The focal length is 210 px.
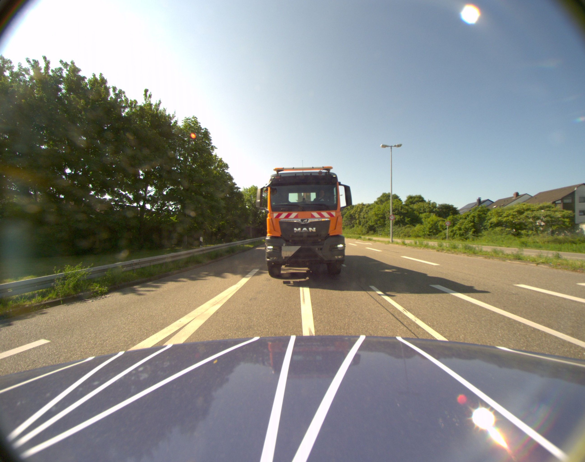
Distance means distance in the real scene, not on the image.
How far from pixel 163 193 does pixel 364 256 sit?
57.9ft

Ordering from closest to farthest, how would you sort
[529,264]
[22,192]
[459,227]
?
[529,264]
[22,192]
[459,227]

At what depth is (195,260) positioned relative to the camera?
987 cm

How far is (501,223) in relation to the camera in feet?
86.1

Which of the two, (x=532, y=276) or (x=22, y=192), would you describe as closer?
(x=532, y=276)

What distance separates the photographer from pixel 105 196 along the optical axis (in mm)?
15508

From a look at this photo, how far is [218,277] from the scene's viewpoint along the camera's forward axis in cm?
798

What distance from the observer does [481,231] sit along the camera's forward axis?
91.3 ft

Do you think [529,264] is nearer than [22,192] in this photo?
Yes

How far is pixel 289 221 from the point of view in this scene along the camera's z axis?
5.78m

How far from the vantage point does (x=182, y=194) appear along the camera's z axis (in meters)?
16.0

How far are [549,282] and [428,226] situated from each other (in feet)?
114

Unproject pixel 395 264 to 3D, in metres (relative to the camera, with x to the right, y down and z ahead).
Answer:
(4.76, 1.46, 9.62)

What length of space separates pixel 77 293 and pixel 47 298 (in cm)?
52

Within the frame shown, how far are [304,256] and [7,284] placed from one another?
952 cm

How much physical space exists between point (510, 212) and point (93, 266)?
3772cm

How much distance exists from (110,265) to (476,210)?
39368 millimetres

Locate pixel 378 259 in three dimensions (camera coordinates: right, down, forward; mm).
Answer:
(4667, 1437, 11284)

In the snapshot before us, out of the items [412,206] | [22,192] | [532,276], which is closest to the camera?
[532,276]

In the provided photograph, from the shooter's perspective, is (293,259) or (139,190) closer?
(293,259)

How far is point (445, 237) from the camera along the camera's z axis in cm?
3156

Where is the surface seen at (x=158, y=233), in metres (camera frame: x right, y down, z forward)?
(-13.31, -0.03, 20.22)

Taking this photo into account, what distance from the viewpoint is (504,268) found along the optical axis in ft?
26.3
